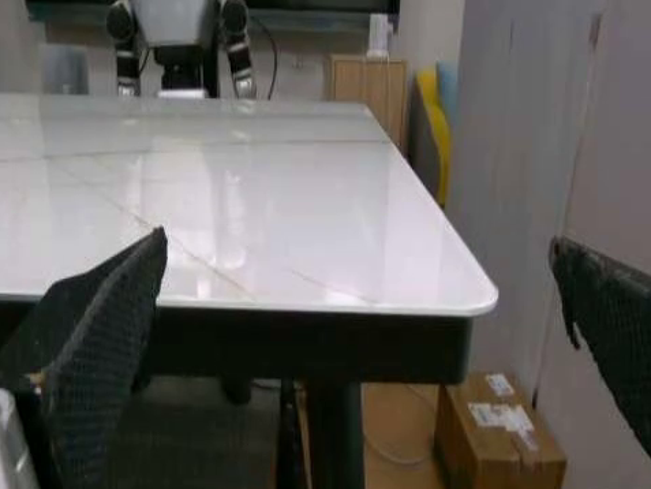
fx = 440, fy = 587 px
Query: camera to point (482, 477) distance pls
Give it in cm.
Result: 100.7 cm
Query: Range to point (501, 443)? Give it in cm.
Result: 103.8 cm
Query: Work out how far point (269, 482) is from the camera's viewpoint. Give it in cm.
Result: 105.8 cm
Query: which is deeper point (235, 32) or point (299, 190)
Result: point (235, 32)
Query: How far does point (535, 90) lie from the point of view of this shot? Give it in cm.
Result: 116.4 cm
